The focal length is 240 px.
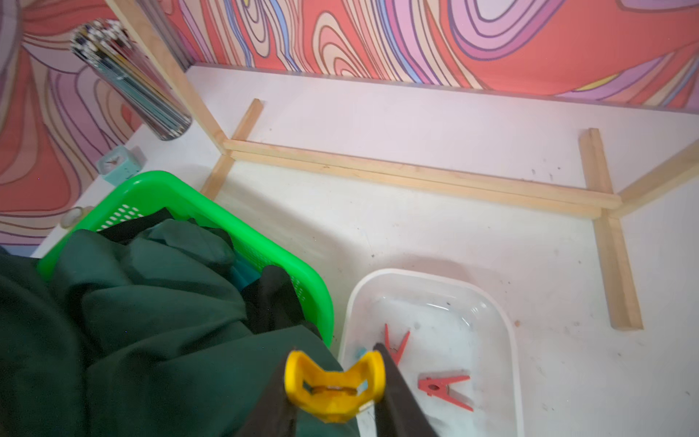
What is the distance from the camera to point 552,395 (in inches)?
10.28

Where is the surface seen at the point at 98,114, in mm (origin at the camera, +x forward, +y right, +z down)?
(555, -544, -221)

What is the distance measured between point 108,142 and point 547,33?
3.008 ft

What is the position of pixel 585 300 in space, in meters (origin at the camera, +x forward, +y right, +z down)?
(0.297, 0.302, 0.094)

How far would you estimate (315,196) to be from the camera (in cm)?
41.8

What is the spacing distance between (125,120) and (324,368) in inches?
31.04

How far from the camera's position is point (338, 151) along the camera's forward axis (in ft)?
1.50

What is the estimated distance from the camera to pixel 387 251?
359mm

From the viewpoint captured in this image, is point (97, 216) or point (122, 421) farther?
point (97, 216)

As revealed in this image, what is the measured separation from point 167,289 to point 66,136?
1.794 feet

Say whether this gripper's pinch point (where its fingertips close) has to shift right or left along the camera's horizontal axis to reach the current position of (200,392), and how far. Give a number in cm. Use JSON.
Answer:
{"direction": "left", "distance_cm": 9.6}

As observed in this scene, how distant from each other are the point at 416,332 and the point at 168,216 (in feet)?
1.32

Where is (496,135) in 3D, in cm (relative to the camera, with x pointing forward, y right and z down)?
(42.3, 27.6, -13.4)

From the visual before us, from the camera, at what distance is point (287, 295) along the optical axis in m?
0.27

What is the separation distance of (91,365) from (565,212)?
1.817ft

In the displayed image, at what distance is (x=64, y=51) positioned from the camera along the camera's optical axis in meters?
0.49

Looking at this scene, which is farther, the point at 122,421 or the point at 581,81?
the point at 581,81

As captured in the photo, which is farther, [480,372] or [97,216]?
[97,216]

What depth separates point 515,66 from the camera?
1.475 ft

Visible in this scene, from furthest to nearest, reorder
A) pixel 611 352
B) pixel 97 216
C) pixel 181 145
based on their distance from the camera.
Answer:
1. pixel 181 145
2. pixel 97 216
3. pixel 611 352

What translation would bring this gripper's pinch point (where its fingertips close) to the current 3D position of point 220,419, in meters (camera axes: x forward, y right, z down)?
(0.056, -0.078, 0.065)

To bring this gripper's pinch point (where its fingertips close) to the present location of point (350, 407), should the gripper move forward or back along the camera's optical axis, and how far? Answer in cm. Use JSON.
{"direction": "back", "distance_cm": 2.2}

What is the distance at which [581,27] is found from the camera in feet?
1.25

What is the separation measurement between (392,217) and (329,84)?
1.118ft

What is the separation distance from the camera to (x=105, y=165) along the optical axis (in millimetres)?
495

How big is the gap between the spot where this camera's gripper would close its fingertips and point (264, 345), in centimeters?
11.7

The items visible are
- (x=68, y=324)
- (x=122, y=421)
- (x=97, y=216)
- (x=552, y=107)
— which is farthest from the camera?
(x=552, y=107)
